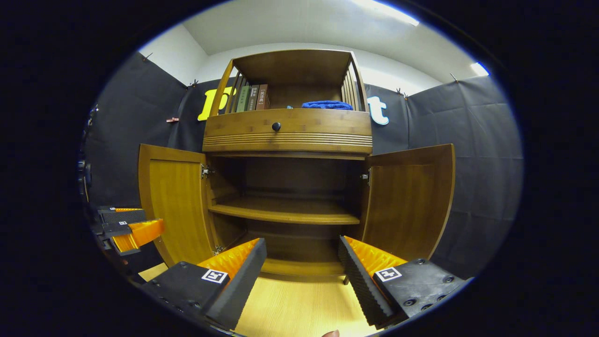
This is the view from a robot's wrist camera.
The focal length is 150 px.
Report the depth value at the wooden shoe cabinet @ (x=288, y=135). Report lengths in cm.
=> 41.1cm
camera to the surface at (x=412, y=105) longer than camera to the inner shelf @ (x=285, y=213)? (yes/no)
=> yes
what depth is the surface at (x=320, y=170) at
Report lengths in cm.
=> 80.4cm
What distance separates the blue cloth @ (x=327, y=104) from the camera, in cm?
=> 49.7cm
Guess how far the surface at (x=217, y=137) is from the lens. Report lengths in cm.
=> 42.4cm
